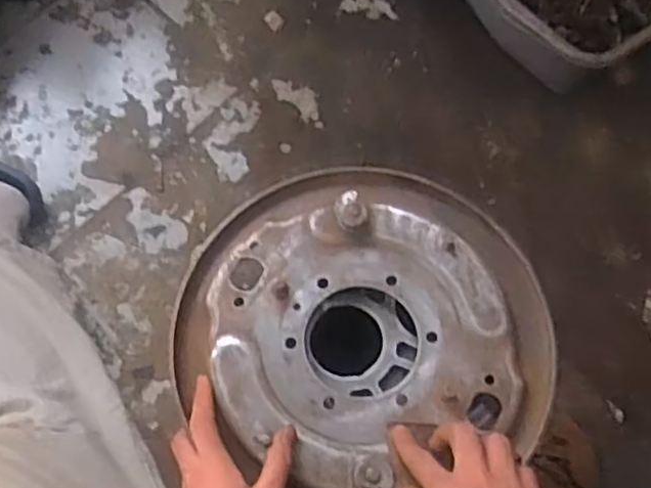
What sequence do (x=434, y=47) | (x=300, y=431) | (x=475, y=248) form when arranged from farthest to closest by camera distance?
(x=434, y=47)
(x=475, y=248)
(x=300, y=431)

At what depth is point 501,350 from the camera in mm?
561

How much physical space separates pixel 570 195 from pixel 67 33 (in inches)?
28.39

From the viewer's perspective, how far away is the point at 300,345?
558mm

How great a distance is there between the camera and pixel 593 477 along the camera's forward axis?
72.6 centimetres

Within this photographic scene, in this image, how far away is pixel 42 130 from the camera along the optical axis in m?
0.915

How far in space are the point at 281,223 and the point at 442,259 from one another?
0.458ft

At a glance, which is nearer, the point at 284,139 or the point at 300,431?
the point at 300,431

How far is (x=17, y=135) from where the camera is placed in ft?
2.997

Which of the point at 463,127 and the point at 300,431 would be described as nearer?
the point at 300,431

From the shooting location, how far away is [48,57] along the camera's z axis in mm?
961

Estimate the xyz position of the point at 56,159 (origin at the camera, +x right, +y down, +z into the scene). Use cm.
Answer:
(-35.7, -11.2, 90.2)

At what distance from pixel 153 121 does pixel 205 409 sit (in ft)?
1.681

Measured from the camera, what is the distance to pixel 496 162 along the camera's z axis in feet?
2.996

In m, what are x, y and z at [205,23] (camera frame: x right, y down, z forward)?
(-0.171, -0.311, 0.979)

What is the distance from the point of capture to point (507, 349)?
0.562 metres

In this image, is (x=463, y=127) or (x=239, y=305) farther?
(x=463, y=127)

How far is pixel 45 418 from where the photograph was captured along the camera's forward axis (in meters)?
0.548

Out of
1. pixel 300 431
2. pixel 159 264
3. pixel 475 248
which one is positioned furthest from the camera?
pixel 159 264

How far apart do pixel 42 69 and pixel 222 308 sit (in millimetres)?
579

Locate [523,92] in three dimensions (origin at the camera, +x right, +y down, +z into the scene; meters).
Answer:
(0.259, -0.198, 0.933)

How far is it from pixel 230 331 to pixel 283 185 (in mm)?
143

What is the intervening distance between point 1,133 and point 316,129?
0.424 m
